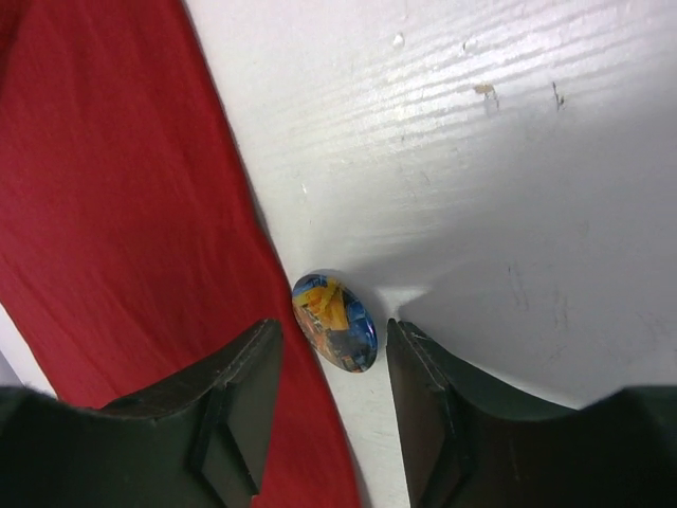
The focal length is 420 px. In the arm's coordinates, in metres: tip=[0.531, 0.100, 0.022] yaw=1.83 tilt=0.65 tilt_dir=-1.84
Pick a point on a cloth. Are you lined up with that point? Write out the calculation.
Cloth: pixel (140, 261)
Going straight down, the gripper lands at: (338, 295)
Error right in the picture ≈ -0.140 m
Error up in the picture ≈ -0.039 m (as if seen from straight overhead; perspective puts the point's pixel above the landing spot)
Picture right, in the arm's axes = (cos(yaw), sin(yaw)) = (cos(1.83), sin(1.83)) = (-0.256, 0.967)
Picture up, in the arm's axes = (-sin(yaw), cos(yaw)) = (-0.967, -0.256)
Move = error right × picture right + error up × picture up = -0.140 × (-0.256, 0.967) + (-0.039) × (-0.967, -0.256) = (0.074, -0.125) m
Target = tip + move = (0.531, 0.100) + (0.074, -0.125) = (0.605, -0.025) m
Length of the move = √(0.074² + (-0.125)²) = 0.145 m
Lined up (within 0.02 m)? 0.145 ≥ 0.02, so no
